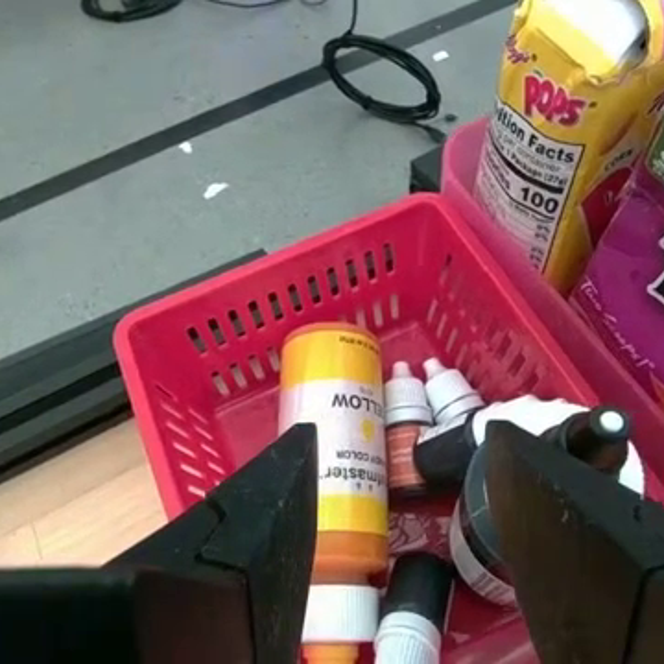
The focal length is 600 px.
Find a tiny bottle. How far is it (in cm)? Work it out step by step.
Position in the image: (408, 628)
Edges: (383, 604), (445, 616)
Size in pixels = sqrt((445 - 383)^2 + (616 - 604)^2) = 63 px
Physical size ≈ 1.6 cm
Distance = focal length * physical size / size in pixels = 600 * 1.6 / 63 = 15.2 cm
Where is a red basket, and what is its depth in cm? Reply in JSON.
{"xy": [397, 273], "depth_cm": 20.8}
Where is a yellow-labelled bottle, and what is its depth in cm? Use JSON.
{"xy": [331, 358], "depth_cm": 18.8}
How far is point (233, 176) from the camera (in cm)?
138.3
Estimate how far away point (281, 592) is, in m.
0.073
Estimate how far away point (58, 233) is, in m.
1.342
